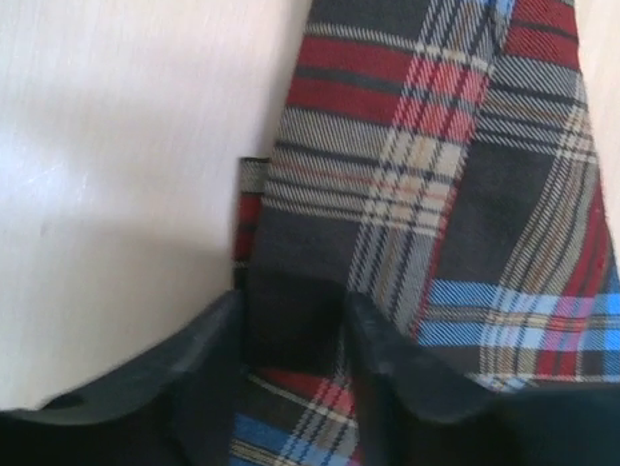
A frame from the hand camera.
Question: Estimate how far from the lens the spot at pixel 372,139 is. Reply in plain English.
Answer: Measured from the camera, the spot at pixel 372,139 is 134 mm away.

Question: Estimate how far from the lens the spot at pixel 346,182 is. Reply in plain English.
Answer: Measured from the camera, the spot at pixel 346,182 is 135 mm away.

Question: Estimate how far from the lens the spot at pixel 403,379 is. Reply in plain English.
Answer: Measured from the camera, the spot at pixel 403,379 is 83 mm away.

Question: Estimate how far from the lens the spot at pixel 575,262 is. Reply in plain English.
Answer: Measured from the camera, the spot at pixel 575,262 is 155 mm away.

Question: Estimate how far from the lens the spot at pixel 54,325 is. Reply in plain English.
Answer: Measured from the camera, the spot at pixel 54,325 is 136 mm away.

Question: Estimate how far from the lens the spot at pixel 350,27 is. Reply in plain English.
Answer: Measured from the camera, the spot at pixel 350,27 is 132 mm away.

